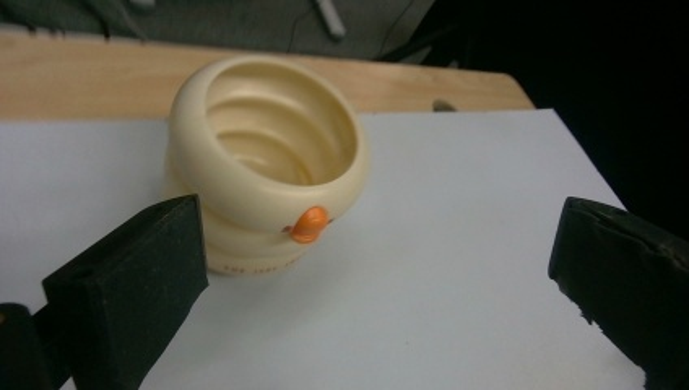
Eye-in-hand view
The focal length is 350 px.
As the crow flies, the surface at (x=535, y=73) to the cup at (x=267, y=163) is 0.934 metres.
The distance from the surface at (x=12, y=173) to the surface at (x=351, y=134) is 0.192 metres.
The distance between the lens and the cup at (x=267, y=163) is 0.217 metres.
Of the surface at (x=12, y=173) and the surface at (x=535, y=73), the one in front from the camera's view is the surface at (x=12, y=173).
The actual distance between the surface at (x=236, y=132) and the surface at (x=132, y=372) is close to 0.157 metres.
